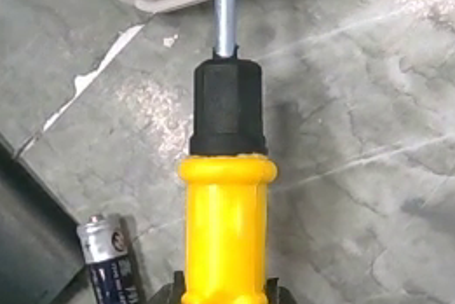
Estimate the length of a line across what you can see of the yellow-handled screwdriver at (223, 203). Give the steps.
Real size ≈ 1.5 cm
Edges: (187, 203), (265, 203)
Size in the image = 265 - 187 = 78 px
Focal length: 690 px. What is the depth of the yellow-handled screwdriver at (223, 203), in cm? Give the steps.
Depth = focal length · real size / size in the image = 690 · 1.5 / 78 = 13.3 cm
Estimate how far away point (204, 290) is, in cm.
12.7
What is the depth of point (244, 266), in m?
0.13
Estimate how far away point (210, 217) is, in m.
0.13
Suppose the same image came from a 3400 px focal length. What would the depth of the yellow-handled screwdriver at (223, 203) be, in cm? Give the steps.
Depth = focal length · real size / size in the image = 3400 · 1.5 / 78 = 65.4 cm
